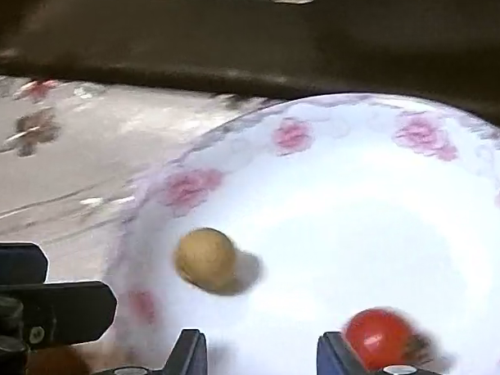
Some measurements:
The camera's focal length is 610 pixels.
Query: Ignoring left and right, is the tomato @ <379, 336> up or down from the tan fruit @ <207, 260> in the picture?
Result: down
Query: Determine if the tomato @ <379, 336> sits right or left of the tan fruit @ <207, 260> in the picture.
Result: right
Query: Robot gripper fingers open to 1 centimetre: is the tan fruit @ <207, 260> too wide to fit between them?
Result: yes
